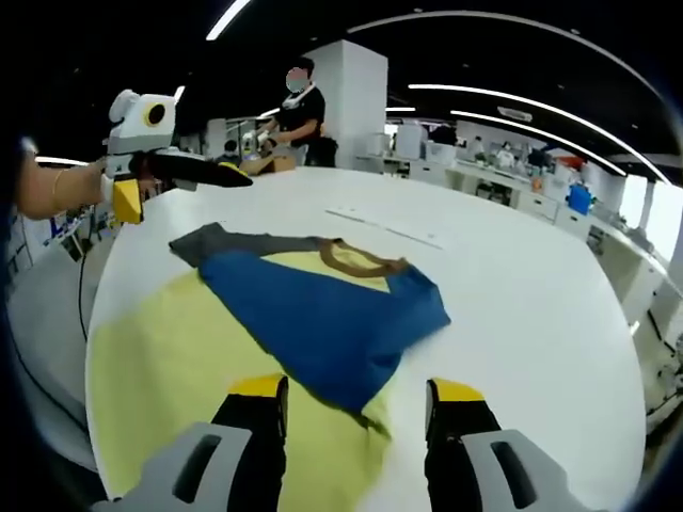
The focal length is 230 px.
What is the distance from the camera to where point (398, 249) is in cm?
36.2

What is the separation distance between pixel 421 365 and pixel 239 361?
16.1cm

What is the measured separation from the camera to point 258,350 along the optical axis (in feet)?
0.615

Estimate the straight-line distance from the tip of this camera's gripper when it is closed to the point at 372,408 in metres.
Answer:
0.043

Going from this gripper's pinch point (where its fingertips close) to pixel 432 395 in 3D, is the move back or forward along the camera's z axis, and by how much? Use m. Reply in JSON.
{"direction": "back", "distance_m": 0.043}

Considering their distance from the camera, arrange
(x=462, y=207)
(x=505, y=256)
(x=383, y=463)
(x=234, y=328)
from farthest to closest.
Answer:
(x=462, y=207) → (x=505, y=256) → (x=234, y=328) → (x=383, y=463)

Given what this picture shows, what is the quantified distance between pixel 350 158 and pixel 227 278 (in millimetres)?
2830

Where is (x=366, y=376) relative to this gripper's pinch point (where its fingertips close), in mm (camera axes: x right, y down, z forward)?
(-1, 24, 34)

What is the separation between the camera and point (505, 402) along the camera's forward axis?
13.7 cm

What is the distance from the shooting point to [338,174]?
102.8cm

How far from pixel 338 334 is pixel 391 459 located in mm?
119

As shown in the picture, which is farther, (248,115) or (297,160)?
(248,115)

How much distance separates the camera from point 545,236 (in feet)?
1.603

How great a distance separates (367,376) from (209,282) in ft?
0.789

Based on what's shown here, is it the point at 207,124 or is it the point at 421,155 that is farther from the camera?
the point at 207,124

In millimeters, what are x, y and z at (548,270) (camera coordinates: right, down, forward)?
(383, -6, 322)

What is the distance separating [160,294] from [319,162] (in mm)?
1517

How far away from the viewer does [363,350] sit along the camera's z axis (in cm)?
18.5

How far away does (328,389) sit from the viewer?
0.155 metres

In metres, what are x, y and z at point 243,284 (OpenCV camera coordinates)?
(-0.138, 0.013, 0.263)

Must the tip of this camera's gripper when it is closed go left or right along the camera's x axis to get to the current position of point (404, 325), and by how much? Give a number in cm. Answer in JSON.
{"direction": "right", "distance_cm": 3.9}

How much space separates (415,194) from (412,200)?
8.8 cm

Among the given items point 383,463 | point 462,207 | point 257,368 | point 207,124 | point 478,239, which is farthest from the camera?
point 207,124

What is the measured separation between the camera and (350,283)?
0.887 feet

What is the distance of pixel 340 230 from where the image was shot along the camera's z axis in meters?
0.420

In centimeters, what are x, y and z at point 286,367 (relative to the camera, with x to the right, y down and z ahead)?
(-5.6, 7.9, 17.3)
